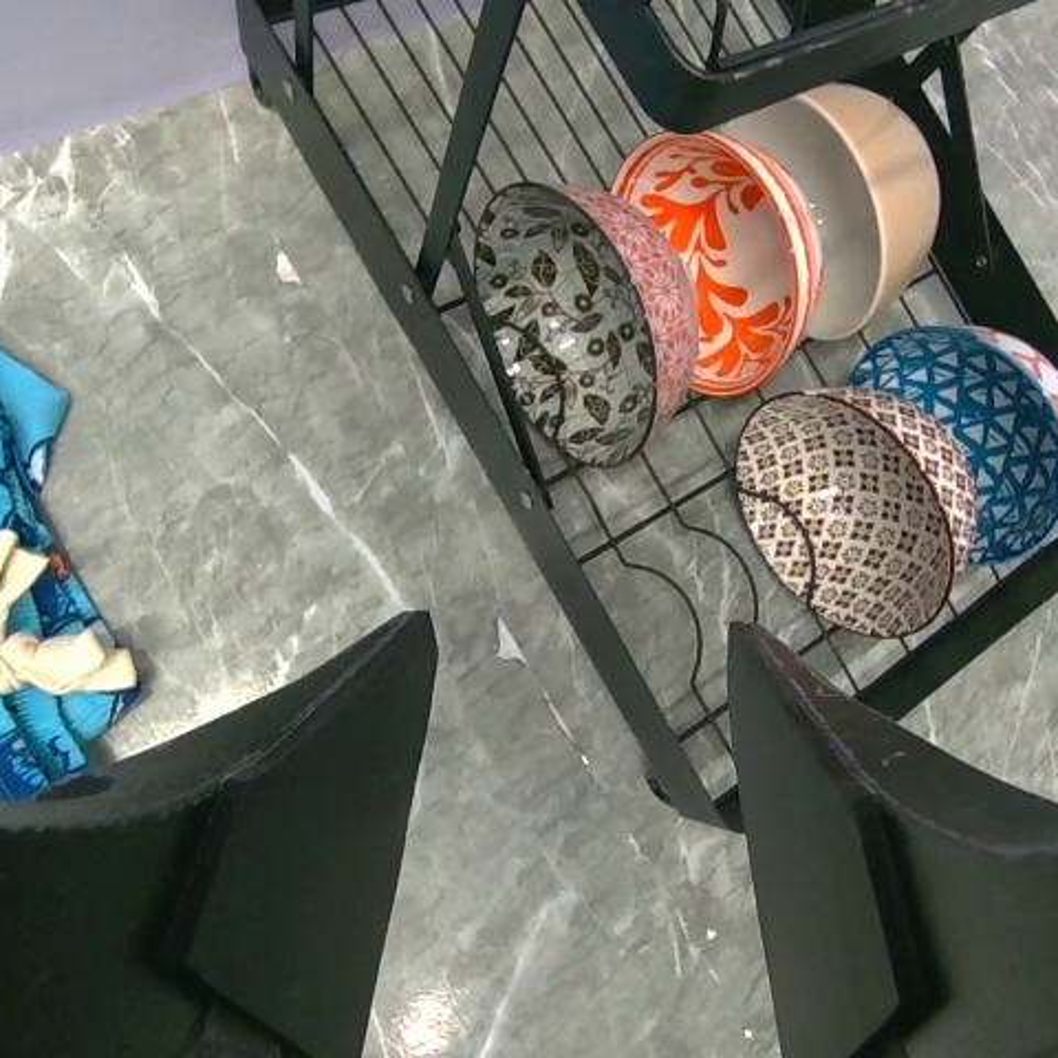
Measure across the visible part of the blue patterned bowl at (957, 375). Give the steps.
Physical size: about 11.0 cm
Opposite edges: (909, 328), (1050, 537)
Apparent size = sqrt((1050 - 909)^2 + (537 - 328)^2) = 252 px
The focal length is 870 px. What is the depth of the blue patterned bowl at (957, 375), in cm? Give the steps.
Depth = focal length * physical size / apparent size = 870 * 11.0 / 252 = 38.0 cm
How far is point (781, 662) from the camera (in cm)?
12.1
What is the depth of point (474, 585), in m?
0.387
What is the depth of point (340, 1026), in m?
0.102
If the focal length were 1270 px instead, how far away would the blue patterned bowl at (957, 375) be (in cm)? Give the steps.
Depth = focal length * physical size / apparent size = 1270 * 11.0 / 252 = 55.4 cm
